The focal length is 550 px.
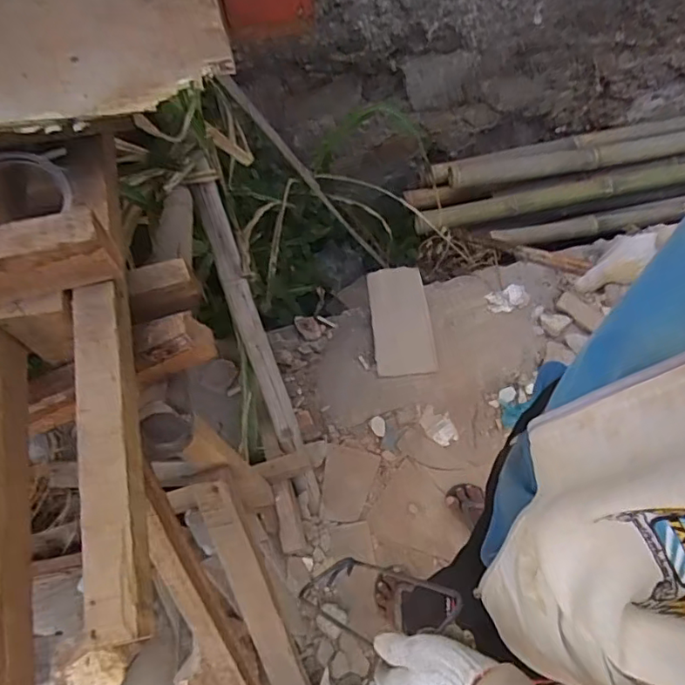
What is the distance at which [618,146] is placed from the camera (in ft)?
5.99

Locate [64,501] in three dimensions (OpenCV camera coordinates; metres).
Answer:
(-0.619, 0.369, 1.319)

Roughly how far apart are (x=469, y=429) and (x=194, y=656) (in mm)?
796

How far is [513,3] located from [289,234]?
93.2 cm

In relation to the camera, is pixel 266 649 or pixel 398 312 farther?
pixel 398 312

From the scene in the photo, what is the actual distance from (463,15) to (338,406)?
3.691 feet

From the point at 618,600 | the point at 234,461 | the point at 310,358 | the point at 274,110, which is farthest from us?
the point at 274,110

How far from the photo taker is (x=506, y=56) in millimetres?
1667

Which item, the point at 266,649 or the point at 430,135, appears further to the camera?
the point at 430,135

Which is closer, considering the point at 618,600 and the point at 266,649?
the point at 618,600

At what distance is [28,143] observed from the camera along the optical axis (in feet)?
1.72

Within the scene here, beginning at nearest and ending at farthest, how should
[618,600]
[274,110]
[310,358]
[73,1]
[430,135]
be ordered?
[618,600] < [73,1] < [310,358] < [274,110] < [430,135]

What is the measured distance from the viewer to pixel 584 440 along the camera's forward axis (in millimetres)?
231

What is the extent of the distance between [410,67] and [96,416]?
1516 mm

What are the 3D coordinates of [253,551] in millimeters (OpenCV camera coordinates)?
(-159, 387, 1011)

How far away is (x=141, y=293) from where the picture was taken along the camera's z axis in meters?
0.58

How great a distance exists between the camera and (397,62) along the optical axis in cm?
163.3

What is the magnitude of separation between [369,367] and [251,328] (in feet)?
1.13

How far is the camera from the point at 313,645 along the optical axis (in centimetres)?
117.6

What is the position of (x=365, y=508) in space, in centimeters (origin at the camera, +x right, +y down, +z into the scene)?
(6.2, 41.3, 133.1)

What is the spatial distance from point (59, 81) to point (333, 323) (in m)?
1.02

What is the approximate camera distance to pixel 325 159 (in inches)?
70.68

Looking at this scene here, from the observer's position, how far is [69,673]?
1.01 metres
